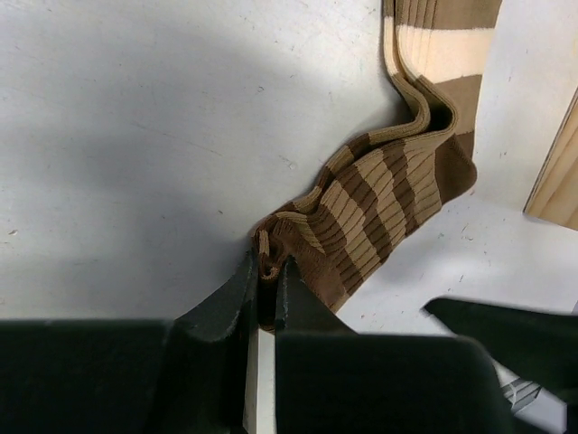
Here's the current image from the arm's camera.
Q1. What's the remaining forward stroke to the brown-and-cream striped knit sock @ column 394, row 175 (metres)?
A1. 0.045 metres

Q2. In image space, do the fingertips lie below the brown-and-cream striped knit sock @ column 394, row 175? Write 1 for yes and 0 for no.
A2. 1

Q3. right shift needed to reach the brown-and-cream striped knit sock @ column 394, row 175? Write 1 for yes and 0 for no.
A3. 1

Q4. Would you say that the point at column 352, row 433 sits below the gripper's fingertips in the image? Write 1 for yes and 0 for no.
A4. 1

